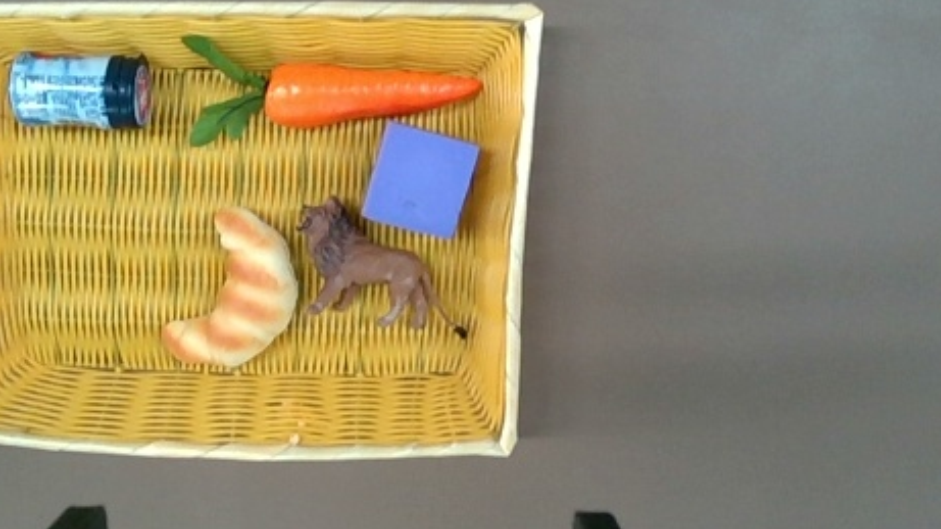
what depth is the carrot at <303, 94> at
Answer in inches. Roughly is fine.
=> 20 inches.
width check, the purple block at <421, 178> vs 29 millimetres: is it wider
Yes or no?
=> Yes.
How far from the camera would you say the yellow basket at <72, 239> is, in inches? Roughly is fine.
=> 22 inches.
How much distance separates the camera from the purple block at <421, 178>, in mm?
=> 494 millimetres.
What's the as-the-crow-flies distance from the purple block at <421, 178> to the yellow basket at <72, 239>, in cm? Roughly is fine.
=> 26 centimetres.
